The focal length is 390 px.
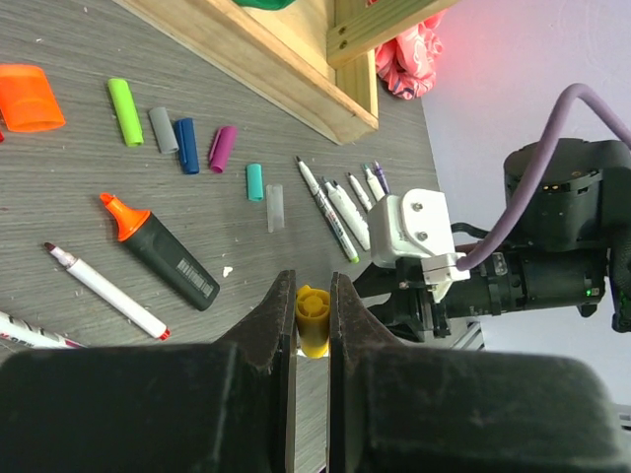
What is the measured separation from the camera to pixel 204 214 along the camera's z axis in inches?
11.45

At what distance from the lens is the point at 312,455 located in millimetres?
335

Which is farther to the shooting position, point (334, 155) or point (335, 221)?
point (334, 155)

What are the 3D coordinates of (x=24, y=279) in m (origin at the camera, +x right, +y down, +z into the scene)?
(-0.150, 0.021, 0.196)

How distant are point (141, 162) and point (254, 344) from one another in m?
0.218

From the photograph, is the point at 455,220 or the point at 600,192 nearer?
the point at 600,192

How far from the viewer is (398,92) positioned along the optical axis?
0.588 meters

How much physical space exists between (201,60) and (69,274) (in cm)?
19.9

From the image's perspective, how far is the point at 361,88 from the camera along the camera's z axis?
0.435 metres

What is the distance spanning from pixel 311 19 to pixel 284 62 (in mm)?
167

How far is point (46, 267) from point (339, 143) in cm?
32.6

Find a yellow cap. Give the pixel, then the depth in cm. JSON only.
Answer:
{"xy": [314, 320], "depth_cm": 12.0}

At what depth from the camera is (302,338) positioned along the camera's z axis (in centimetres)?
12.9

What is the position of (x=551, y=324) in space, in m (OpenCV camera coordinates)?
(0.413, 0.152, 0.670)

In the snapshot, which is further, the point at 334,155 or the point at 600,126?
the point at 600,126

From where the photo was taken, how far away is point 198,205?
0.288m

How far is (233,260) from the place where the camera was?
30.5 cm

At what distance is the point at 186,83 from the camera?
0.980ft
